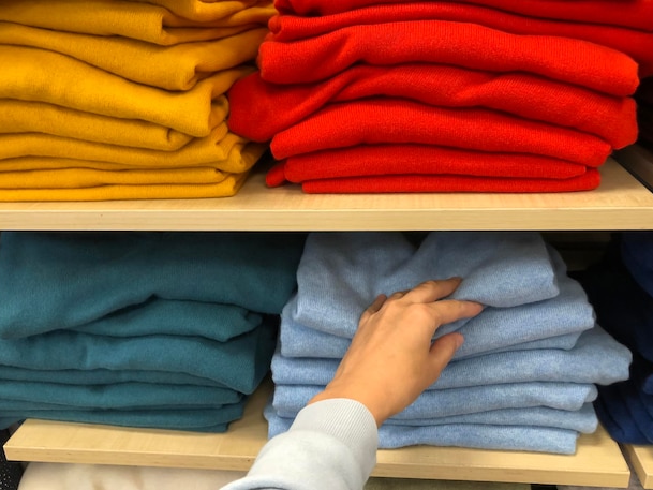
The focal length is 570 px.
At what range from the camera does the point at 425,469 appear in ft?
1.93

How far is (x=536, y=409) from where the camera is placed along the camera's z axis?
590 mm

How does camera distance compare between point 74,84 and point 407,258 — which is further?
point 407,258

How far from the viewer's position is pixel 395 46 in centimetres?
47

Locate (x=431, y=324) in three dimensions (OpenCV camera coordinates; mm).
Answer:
(94, 71, 513)

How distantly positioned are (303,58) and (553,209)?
244 mm

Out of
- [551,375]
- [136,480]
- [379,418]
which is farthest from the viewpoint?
[136,480]

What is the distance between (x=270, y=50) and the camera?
0.50 m

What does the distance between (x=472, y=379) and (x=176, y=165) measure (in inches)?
14.0

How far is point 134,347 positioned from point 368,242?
28cm

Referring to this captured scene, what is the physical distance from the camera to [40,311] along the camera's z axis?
592 millimetres

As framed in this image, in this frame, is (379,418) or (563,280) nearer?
(379,418)

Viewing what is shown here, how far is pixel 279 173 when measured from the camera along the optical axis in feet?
1.81

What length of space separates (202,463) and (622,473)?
0.43 m

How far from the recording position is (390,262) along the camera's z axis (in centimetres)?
65

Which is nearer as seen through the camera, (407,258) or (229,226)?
(229,226)

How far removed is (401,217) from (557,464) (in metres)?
0.31

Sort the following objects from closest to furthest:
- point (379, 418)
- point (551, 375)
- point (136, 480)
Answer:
1. point (379, 418)
2. point (551, 375)
3. point (136, 480)

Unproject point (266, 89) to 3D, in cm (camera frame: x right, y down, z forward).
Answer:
(-6, -15, 54)

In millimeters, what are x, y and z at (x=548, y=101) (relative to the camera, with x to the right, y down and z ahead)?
(183, -118, 473)

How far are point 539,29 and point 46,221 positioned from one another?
464mm

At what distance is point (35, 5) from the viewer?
485 mm

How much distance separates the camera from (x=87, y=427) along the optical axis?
26.5 inches
